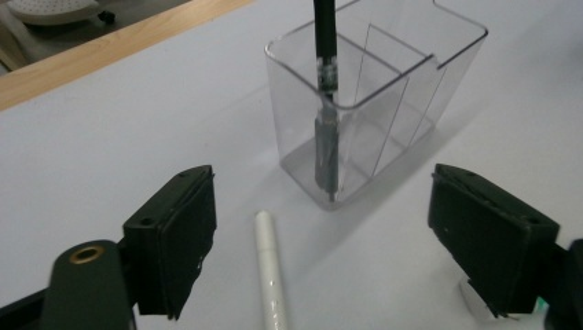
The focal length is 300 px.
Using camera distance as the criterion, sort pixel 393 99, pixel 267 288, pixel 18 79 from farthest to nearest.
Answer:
pixel 18 79 → pixel 267 288 → pixel 393 99

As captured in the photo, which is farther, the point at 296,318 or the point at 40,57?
the point at 40,57

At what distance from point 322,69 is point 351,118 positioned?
0.05 m

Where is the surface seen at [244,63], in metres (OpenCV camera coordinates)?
(-0.048, -0.103, 0.302)

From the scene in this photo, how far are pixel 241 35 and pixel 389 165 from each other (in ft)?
0.72

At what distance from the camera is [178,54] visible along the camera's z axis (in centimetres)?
31.3

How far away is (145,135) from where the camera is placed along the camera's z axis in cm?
25.2

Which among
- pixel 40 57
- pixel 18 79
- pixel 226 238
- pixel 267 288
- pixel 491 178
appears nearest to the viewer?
pixel 267 288

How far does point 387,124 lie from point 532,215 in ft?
0.34

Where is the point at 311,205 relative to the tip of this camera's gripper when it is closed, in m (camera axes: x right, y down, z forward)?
(0.004, 0.021, 0.098)

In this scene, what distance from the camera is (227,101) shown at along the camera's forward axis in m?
0.27

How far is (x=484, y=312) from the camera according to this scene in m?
0.17

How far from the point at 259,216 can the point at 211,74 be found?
167mm

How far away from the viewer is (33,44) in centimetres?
138.5

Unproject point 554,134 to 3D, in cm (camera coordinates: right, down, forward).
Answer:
(21.5, -2.6, 24.2)

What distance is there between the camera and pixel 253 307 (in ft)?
0.58

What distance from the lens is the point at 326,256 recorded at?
191 mm

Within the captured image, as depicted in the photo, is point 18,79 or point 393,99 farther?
point 18,79

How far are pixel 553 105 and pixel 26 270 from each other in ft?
1.39

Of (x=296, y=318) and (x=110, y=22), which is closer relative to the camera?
(x=296, y=318)

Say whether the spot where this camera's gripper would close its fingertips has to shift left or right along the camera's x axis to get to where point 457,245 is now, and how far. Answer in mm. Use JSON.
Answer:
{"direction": "right", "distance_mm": 37}

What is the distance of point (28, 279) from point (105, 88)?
177 mm

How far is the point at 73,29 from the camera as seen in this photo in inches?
56.88

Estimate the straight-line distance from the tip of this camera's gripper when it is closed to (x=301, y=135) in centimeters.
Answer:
6.1

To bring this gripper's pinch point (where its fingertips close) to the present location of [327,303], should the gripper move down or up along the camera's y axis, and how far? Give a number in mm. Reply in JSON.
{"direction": "down", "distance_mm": 74}

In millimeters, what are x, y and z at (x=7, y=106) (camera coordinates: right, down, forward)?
(-291, -60, 303)

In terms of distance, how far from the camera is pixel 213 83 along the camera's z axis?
286 millimetres
